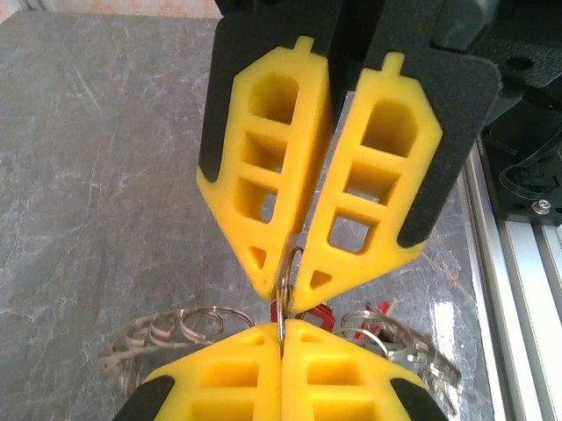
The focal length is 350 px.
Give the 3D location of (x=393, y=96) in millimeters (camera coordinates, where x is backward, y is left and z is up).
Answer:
(-69, -23, 23)

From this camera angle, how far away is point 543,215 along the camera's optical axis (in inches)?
11.71

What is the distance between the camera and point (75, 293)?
282 mm

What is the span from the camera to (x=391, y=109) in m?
0.072

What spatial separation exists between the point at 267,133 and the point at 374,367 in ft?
0.177

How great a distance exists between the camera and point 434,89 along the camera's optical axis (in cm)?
6.6

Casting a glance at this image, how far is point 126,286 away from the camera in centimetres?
28.4

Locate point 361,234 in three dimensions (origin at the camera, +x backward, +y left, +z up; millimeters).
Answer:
(-303, -74, -20)

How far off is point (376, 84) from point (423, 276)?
244mm

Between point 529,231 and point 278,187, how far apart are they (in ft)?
1.019

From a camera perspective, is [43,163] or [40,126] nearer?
[43,163]

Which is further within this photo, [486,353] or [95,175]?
[95,175]

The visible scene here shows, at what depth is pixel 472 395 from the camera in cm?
22.7

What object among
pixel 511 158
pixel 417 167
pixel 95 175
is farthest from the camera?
pixel 95 175

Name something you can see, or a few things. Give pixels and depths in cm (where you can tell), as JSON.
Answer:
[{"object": "keyring", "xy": [281, 309]}, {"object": "grey table", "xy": [105, 193], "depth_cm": 34.5}]

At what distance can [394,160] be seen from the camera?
0.236 ft

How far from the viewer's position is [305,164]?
0.257 ft

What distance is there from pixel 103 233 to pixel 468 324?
0.315m
